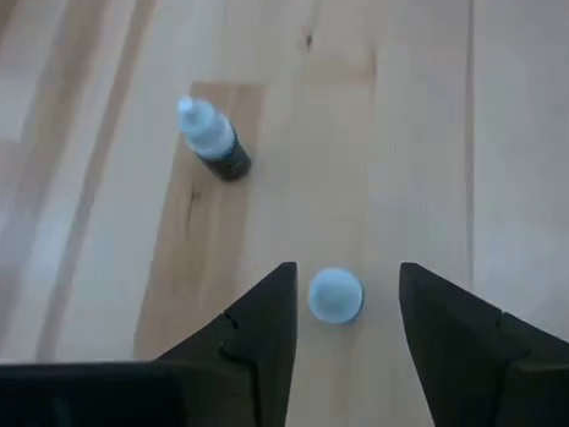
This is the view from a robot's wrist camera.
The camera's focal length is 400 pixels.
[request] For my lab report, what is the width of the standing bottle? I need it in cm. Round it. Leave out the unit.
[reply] 2
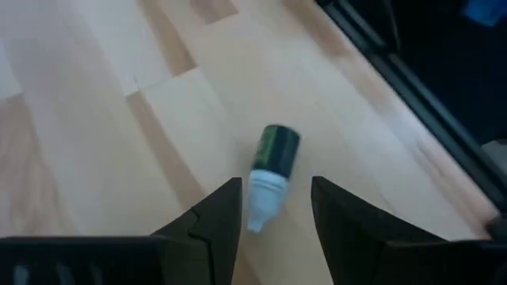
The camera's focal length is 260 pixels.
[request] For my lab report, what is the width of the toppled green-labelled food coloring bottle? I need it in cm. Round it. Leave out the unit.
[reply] 2
